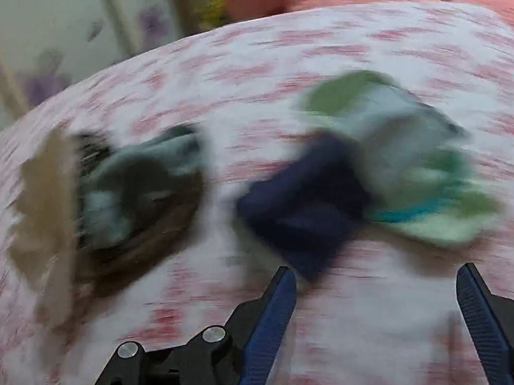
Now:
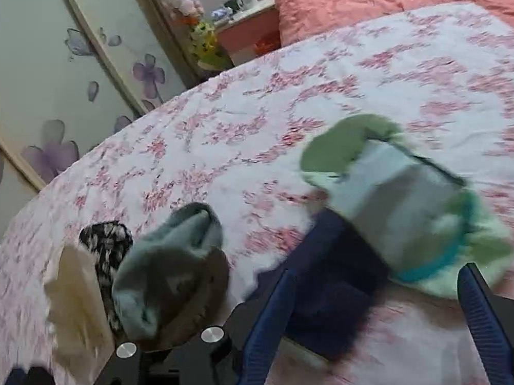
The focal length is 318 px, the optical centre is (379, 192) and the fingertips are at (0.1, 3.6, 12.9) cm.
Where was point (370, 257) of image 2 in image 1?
[357, 188]
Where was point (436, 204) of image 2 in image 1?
[430, 152]
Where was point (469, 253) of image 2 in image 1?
[453, 206]
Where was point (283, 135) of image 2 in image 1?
[286, 83]
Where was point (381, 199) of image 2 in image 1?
[381, 131]
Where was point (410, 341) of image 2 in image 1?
[385, 281]
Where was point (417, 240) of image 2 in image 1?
[406, 184]
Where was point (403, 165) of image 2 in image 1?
[408, 106]
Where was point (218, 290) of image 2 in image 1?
[193, 208]
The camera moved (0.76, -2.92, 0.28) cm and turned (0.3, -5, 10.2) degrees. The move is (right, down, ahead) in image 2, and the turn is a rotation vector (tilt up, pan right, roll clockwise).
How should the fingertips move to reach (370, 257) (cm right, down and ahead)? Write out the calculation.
Same point in image 1: (357, 188)
Lens distortion: small
With the camera's turn undone = (357, 188) rotated by (-0.3, 5, -10.2) degrees = (384, 191)
Shift in y = 191 − 257 = -66 px
Pixels from centre = 191 − 192 = -1 px
Depth = (focal length × move down − pixels from centre × move ahead) ÷ shift = (318 × (-2.92) − (-1) × 0.28) ÷ (-66) = (-928.56 − (-0.28)) ÷ (-66) = -928.28 ÷ (-66) = 14.1 cm
Right of the camera = (x − centre x) × depth ÷ focal length = (370 − 379) × 14.1 ÷ 318 = -0.4 cm
Down from the camera = (y − centre y) × depth ÷ focal length = (257 − 192) × 14.1 ÷ 318 = 2.9 cm
Offset = (right, down, depth) − fingertips = (-0.4, 2.9, 14.1) − (0.1, 3.6, 12.9) = (-0.5, -0.7, 1.2) cm
Between the fingers? maybe
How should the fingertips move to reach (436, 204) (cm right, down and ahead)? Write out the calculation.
Same point in image 1: (430, 152)
Lens distortion: small
With the camera's turn undone = (430, 152) rotated by (-0.3, 5, -10.2) degrees = (451, 142)
Shift in y = 142 − 204 = -62 px
Pixels from centre = 142 − 192 = -50 px
Depth = (focal length × move down − pixels from centre × move ahead) ÷ shift = (318 × (-2.92) − (-50) × 0.28) ÷ (-62) = (-928.56 − (-14)) ÷ (-62) = -914.56 ÷ (-62) = 14.8 cm
Right of the camera = (x − centre x) × depth ÷ focal length = (436 − 379) × 14.8 ÷ 318 = 2.7 cm
Down from the camera = (y − centre y) × depth ÷ focal length = (204 − 192) × 14.8 ÷ 318 = 0.6 cm
Offset = (right, down, depth) − fingertips = (2.7, 0.6, 14.8) − (0.1, 3.6, 12.9) = (2.6, -3.0, 1.9) cm
Between the fingers? no
